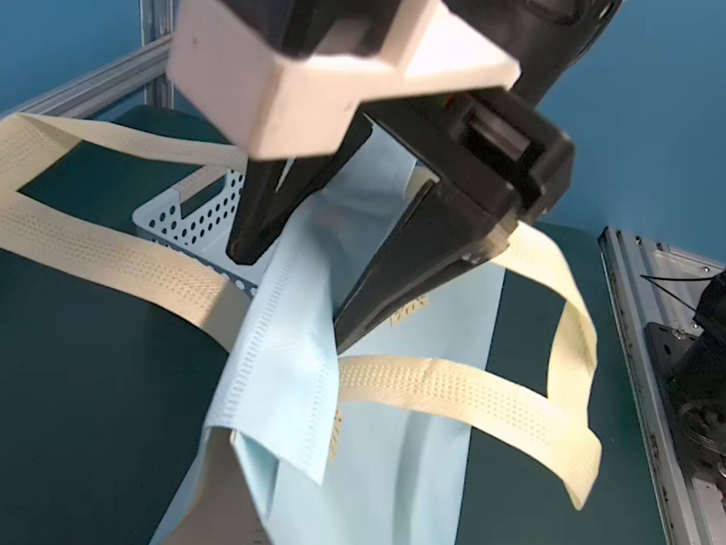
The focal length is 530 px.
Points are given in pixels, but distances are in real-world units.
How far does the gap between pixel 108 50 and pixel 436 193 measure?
69.3 cm

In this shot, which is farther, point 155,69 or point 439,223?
point 155,69

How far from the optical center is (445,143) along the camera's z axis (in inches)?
6.13

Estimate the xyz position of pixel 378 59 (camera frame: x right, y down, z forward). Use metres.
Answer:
(0.003, -0.036, 0.095)

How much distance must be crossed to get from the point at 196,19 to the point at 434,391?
0.386ft

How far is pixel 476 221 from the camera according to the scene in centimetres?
15.4

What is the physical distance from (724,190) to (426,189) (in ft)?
2.395

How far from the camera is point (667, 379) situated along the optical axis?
54.1cm

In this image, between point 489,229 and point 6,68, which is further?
point 6,68

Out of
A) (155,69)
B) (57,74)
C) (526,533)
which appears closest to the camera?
(526,533)

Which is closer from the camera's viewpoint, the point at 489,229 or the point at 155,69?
the point at 489,229

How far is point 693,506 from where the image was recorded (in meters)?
0.454

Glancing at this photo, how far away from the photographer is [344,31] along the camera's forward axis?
0.087 m

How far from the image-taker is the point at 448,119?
0.156 m

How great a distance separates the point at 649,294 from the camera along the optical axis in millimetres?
656

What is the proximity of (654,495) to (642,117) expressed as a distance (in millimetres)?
448

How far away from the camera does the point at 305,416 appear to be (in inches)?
5.78

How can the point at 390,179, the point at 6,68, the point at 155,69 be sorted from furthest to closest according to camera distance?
the point at 155,69 > the point at 6,68 > the point at 390,179

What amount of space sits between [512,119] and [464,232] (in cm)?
3.2

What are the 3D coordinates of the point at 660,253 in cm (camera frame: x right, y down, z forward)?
(40.1, -2.5, 74.0)

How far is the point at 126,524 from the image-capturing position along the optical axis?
0.330 metres

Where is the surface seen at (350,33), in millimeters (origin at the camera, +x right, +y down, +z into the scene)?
(-2, -38, 88)

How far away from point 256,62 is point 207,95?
0.58 inches
